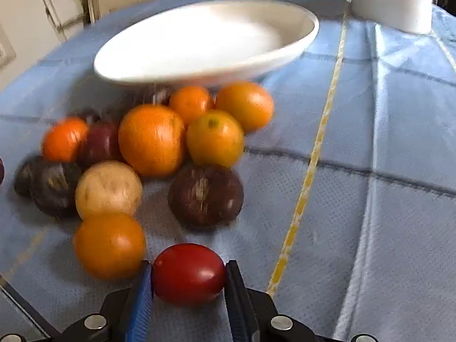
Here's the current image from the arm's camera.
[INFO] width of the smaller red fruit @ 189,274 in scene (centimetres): 3.0
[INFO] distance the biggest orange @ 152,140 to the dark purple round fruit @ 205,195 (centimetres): 4.8
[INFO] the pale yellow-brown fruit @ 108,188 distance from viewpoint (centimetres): 15.7
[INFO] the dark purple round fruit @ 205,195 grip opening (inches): 1.6
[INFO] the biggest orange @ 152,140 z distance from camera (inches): 6.6
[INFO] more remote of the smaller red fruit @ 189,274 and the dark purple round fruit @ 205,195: dark purple round fruit
